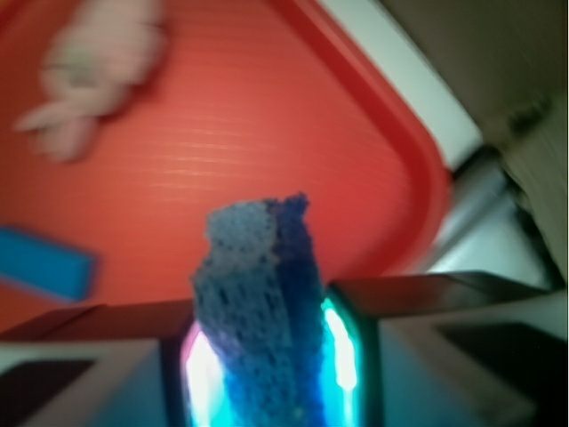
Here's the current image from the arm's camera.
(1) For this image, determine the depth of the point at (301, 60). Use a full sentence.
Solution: The estimated depth of the point at (301, 60) from the camera is 17.8 cm.
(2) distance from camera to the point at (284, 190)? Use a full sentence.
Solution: The range from the camera to the point at (284, 190) is 18.2 cm.
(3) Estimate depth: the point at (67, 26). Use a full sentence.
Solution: Looking through the camera, the point at (67, 26) is about 16.2 cm away.
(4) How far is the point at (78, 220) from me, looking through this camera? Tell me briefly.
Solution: The depth at the point at (78, 220) is 17.4 cm.
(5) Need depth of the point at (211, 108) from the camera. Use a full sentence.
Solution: The point at (211, 108) appears at a camera distance of 17.6 cm.
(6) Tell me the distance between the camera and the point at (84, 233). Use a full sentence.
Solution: The distance from the camera to the point at (84, 233) is 17.5 cm.
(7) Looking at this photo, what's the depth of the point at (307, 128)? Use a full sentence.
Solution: The point at (307, 128) appears at a camera distance of 18.2 cm.
